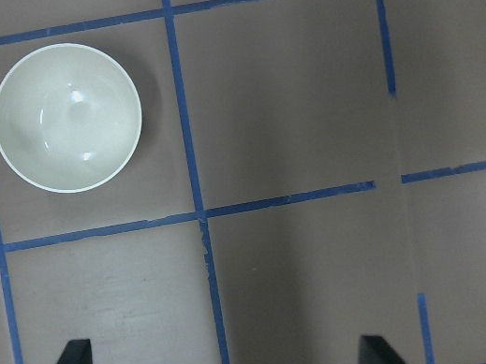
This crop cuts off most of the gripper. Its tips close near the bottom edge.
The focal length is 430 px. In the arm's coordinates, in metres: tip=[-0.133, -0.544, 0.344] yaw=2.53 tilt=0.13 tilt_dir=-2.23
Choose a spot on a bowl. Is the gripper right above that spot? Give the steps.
Bowl: pixel (68, 116)
Where the gripper would land: (200, 243)
Offset right in the picture ≈ -0.149 m
Offset up in the picture ≈ 0.150 m
Picture right, in the arm's axes = (cos(yaw), sin(yaw)) = (cos(2.53), sin(2.53)) = (-0.819, 0.574)
Picture up, in the arm's axes = (-sin(yaw), cos(yaw)) = (-0.574, -0.819)
Move = offset right * picture right + offset up * picture up = -0.149 * (-0.819, 0.574) + 0.150 * (-0.574, -0.819) = (0.036, -0.208) m
New position = tip + move = (-0.133, -0.544) + (0.036, -0.208) = (-0.097, -0.752) m
Length of the move = sqrt(0.036^2 + (-0.208)^2) = 0.211 m
Lined up (within 0.02 m)? 0.211 >= 0.02, so no
